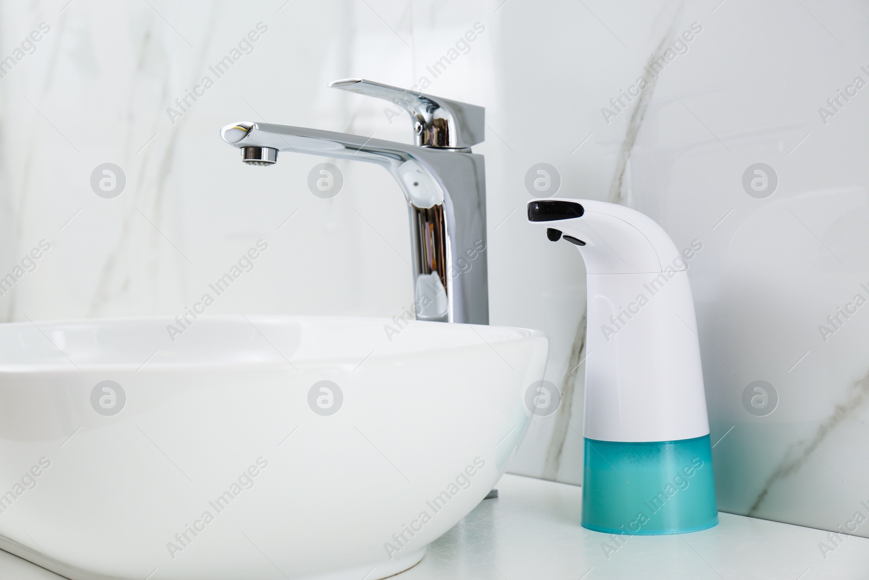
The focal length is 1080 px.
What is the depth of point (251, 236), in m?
0.92
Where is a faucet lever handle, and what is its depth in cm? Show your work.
Pixel: (428, 114)
Opposite edges: (332, 82), (483, 137)
Size in the image = √((483 − 332)² + (137 − 82)²) = 161 px
Actual size ≈ 10.3 cm
Distance = focal length × actual size ÷ size in the image = 1080 × 10.3 ÷ 161 = 69.1 cm
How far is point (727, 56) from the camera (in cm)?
63.1
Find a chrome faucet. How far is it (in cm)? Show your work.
Pixel: (421, 185)
Opposite edges: (330, 86), (486, 269)
Size in the image = √((486 − 330)² + (269 − 86)²) = 240 px
Actual size ≈ 15.3 cm
Distance = focal length × actual size ÷ size in the image = 1080 × 15.3 ÷ 240 = 68.8 cm
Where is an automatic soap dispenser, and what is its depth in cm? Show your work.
Pixel: (638, 374)
Opposite edges: (609, 204), (664, 533)
Size in the image = √((664 − 609)² + (533 − 204)²) = 334 px
Actual size ≈ 18.2 cm
Distance = focal length × actual size ÷ size in the image = 1080 × 18.2 ÷ 334 = 58.9 cm
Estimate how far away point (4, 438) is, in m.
0.48
